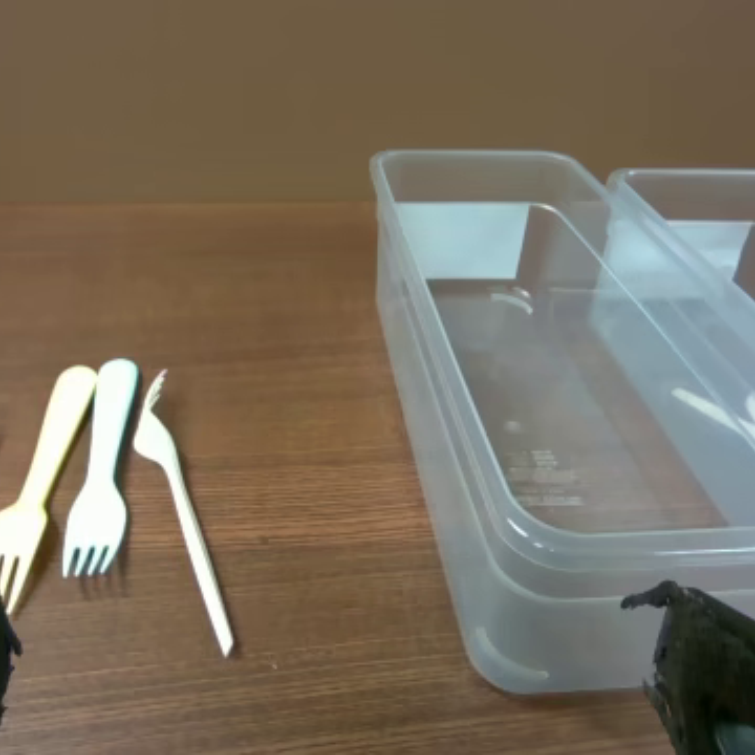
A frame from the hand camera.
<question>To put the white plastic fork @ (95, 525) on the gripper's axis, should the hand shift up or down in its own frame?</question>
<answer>down</answer>
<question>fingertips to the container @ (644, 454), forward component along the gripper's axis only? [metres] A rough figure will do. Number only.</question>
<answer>0.23</answer>
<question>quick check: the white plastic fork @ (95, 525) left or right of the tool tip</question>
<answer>left</answer>
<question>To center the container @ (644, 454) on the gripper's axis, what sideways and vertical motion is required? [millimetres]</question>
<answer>right: 162 / down: 121</answer>
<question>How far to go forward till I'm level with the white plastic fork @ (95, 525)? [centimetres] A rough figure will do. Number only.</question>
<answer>17</answer>
